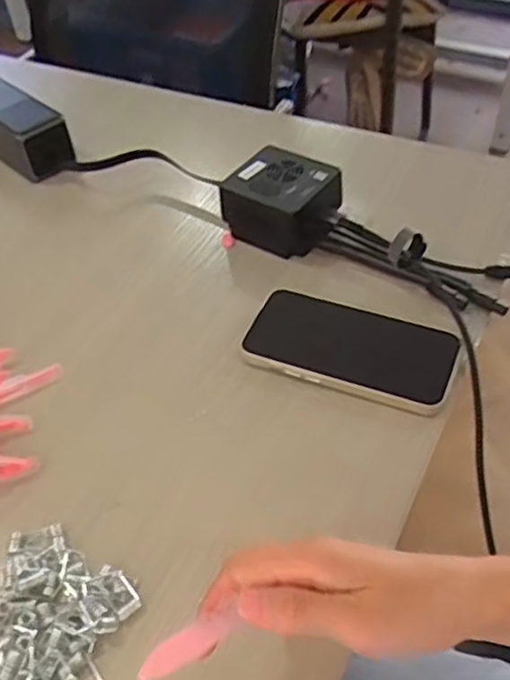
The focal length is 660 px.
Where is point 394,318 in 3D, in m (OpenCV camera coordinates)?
(0.102, -0.016, 0.480)

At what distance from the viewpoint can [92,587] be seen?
1.172ft

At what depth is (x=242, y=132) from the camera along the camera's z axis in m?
0.737

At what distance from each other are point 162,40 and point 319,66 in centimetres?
62.3

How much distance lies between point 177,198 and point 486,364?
3.177 feet

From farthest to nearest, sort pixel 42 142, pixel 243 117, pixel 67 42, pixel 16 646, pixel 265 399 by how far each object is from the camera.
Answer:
1. pixel 67 42
2. pixel 243 117
3. pixel 42 142
4. pixel 265 399
5. pixel 16 646

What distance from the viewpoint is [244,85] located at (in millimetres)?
1713

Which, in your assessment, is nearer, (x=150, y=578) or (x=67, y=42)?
(x=150, y=578)

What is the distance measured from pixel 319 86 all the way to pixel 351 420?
1.918 meters

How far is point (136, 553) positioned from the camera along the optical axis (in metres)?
0.379

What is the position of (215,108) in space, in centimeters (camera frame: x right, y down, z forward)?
(-4.1, -24.7, 72.2)

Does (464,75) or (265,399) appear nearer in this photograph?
(265,399)

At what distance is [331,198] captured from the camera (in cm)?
53.8

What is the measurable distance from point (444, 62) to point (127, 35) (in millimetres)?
1162

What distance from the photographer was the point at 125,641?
344 millimetres

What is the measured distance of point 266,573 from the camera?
28.7cm

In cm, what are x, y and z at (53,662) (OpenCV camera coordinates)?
(-10.1, 16.3, 33.2)

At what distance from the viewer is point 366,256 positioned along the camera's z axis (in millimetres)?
530

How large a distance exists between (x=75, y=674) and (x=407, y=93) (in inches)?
74.22

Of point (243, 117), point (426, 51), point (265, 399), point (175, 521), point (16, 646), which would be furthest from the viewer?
point (426, 51)

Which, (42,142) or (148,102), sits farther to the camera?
(148,102)

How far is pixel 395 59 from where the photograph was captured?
5.917ft

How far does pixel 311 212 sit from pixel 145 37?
4.232 ft
